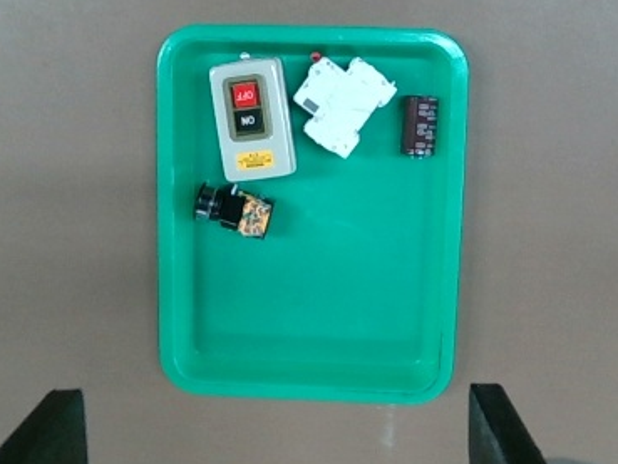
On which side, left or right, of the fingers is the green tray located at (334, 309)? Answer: right
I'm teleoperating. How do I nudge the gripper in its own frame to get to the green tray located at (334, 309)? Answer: 2.1 cm to the right, 12.1 cm down and 42.9 cm forward
